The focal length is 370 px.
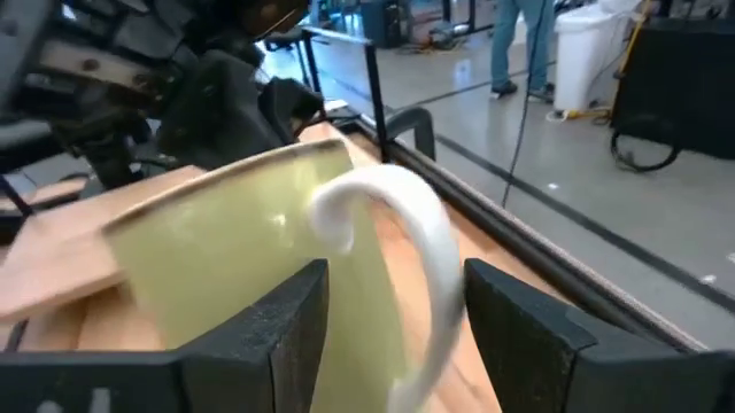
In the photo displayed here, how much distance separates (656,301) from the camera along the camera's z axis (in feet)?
3.912

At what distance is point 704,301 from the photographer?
116.9 centimetres

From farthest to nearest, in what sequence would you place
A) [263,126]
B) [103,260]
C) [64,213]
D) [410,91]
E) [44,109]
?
[410,91] > [64,213] > [103,260] > [263,126] > [44,109]

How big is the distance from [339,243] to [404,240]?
27.0 centimetres

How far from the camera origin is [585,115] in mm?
2398

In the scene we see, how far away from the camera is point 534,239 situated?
33.7 centimetres

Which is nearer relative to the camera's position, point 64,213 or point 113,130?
point 64,213

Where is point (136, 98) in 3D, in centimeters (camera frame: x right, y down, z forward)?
(-10.5, -5.1, 16.9)

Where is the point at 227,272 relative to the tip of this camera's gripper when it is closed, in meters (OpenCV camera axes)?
(-0.052, 0.001, 0.002)

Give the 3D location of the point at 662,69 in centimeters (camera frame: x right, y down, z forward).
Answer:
(145.2, -67.8, 180.0)

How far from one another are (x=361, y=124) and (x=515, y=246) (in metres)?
0.357

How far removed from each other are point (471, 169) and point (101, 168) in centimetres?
180.5

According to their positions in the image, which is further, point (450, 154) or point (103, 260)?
point (450, 154)

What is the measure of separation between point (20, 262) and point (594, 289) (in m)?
0.528

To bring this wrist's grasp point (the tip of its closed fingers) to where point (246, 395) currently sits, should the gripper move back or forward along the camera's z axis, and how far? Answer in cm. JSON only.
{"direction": "back", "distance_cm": 5.8}

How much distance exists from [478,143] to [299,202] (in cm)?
230.1

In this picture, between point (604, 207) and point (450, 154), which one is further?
point (450, 154)

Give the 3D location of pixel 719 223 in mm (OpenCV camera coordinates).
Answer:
(1384, 58, 1439)

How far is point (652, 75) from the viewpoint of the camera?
183.1cm

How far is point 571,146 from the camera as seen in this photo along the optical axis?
2.103 metres

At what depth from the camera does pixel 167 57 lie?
0.539 feet

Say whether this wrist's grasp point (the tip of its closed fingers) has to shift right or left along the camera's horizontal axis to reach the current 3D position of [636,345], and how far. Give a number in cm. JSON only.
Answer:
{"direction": "right", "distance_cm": 3.3}

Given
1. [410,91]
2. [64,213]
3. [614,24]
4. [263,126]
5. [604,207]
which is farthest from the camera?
[410,91]

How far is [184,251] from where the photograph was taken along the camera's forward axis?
110 millimetres

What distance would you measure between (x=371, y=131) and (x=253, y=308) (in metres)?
0.536

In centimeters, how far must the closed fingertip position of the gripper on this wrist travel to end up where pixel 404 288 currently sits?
23.1

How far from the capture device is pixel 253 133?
0.594 ft
